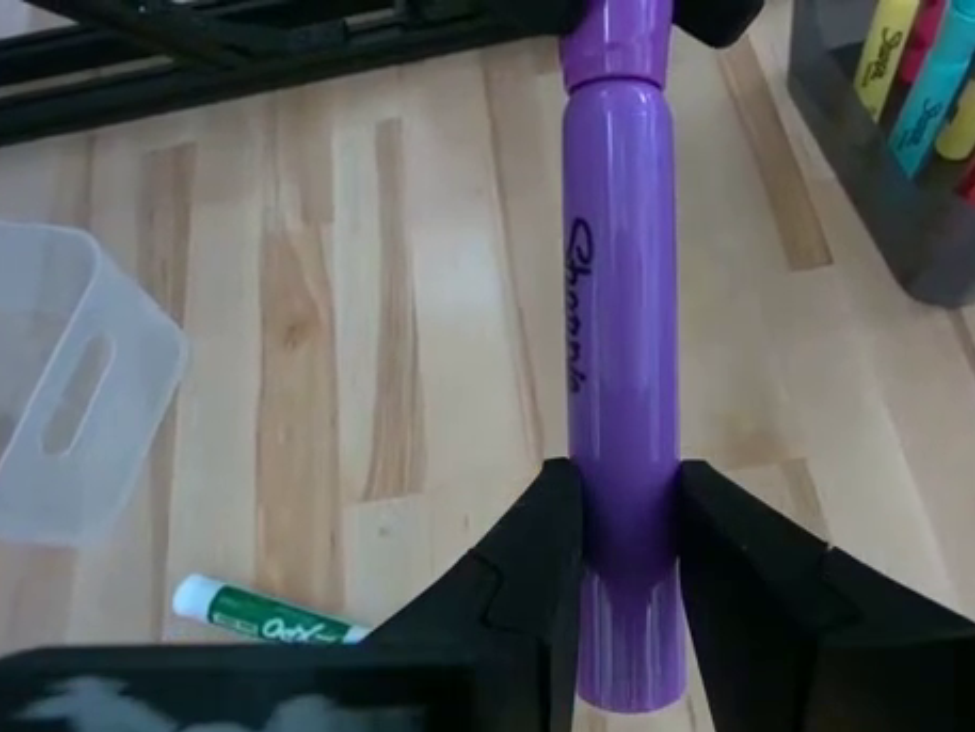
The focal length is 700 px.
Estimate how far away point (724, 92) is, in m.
0.409
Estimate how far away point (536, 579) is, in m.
0.068
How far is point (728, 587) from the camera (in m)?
0.079
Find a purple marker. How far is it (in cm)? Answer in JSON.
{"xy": [613, 52], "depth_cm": 9.5}
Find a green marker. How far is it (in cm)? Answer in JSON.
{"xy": [210, 600], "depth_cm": 30.7}
